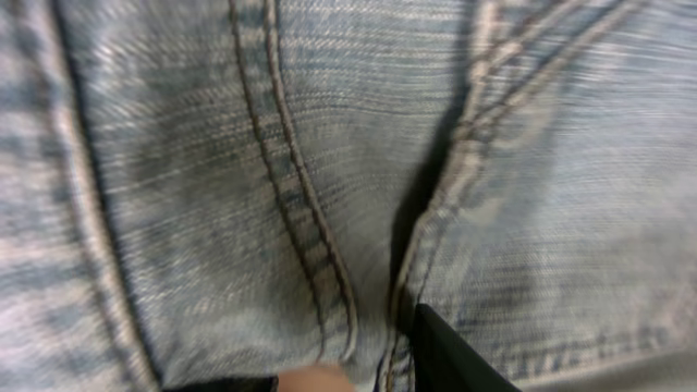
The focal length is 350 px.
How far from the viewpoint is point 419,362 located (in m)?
0.084

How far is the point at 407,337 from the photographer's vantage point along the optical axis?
105mm

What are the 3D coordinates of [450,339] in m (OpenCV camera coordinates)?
(0.021, 0.029, 0.072)

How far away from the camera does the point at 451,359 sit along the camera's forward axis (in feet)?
0.210

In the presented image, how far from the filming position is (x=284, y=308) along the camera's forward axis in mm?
93

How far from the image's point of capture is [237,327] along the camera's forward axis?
3.54 inches

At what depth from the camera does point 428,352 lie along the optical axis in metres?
0.075

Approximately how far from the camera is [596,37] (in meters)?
0.096

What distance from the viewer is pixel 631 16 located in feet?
0.314

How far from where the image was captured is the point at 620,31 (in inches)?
3.81

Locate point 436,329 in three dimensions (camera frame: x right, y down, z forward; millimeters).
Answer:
(19, 29, 76)
